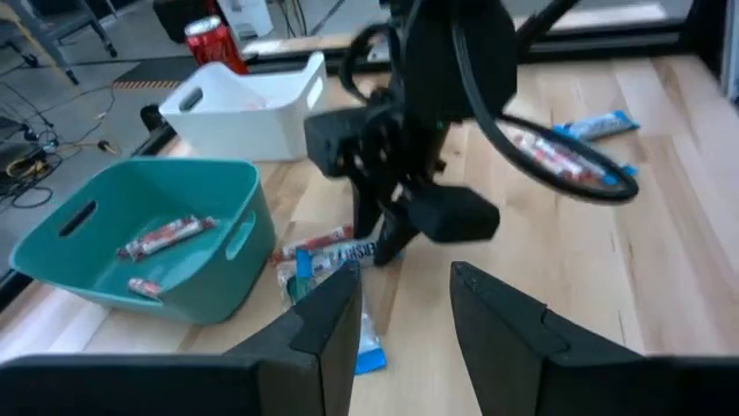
**Which of the spot at pixel (188, 242) and the spot at pixel (415, 37) is the camera farther from?**
the spot at pixel (188, 242)

**How long would a straight line from the spot at pixel (46, 146) to the spot at pixel (86, 98) be?**
73.6 cm

**Which one is less deep in the scene, the spot at pixel (180, 327) or the spot at pixel (46, 146)?**
the spot at pixel (180, 327)

**Given the spot at pixel (86, 98) and the spot at pixel (226, 259), return the one closer to the camera.**
the spot at pixel (226, 259)

**How far does the camera sit from the spot at pixel (328, 103)?**
51.8 cm

